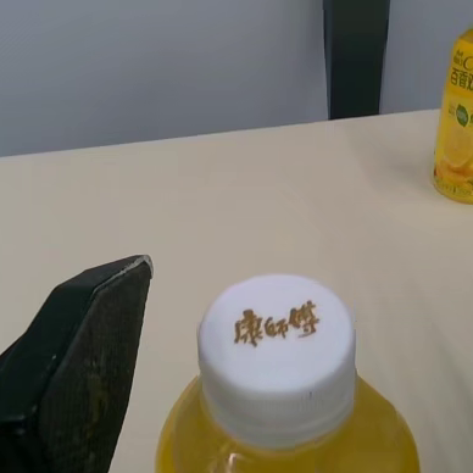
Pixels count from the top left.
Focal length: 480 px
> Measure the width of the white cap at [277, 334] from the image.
about 0.026 meters
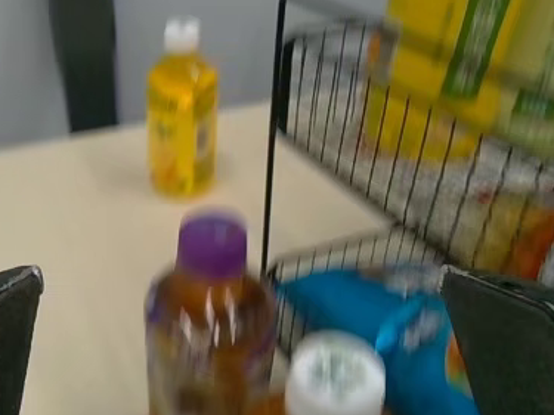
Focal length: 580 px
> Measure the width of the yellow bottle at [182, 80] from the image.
about 0.059 meters
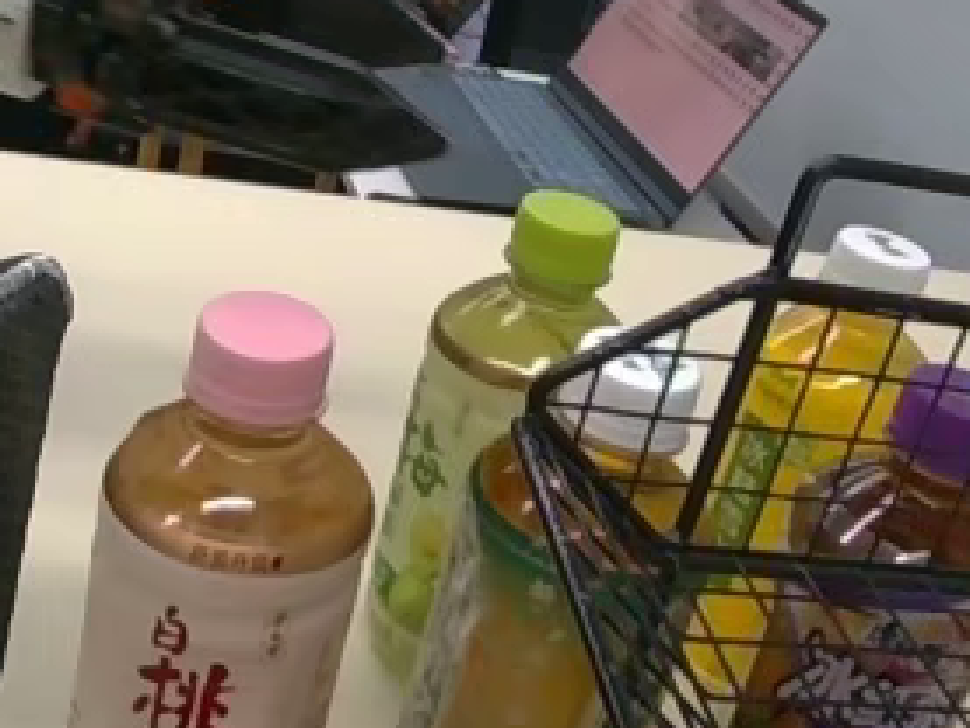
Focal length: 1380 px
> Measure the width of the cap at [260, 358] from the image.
about 0.029 meters
